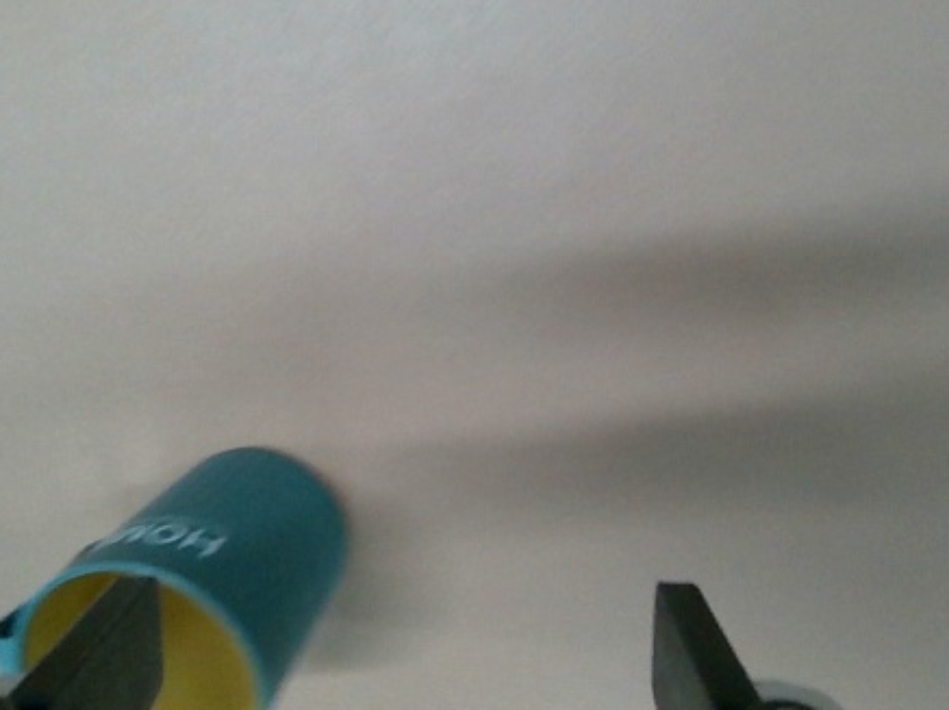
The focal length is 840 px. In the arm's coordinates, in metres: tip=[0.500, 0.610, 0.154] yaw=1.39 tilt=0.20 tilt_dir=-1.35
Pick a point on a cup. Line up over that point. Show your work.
Cup: pixel (242, 541)
Spot straight below the gripper: (513, 376)
Gap right in the picture ~ -0.079 m
Gap up in the picture ~ -0.039 m
Picture right, in the arm's axes = (cos(yaw), sin(yaw)) = (cos(1.39), sin(1.39)) = (0.180, 0.984)
Picture up, in the arm's axes = (-sin(yaw), cos(yaw)) = (-0.984, 0.180)
Move = gap right * picture right + gap up * picture up = -0.079 * (0.180, 0.984) + (-0.039) * (-0.984, 0.180) = (0.024, -0.085) m
Goal = tip + move = (0.500, 0.610) + (0.024, -0.085) = (0.524, 0.525) m
Length of the move = sqrt(0.024**2 + (-0.085)**2) = 0.088 m
Already lined up (within 0.02 m)? 0.088 >= 0.02, so no
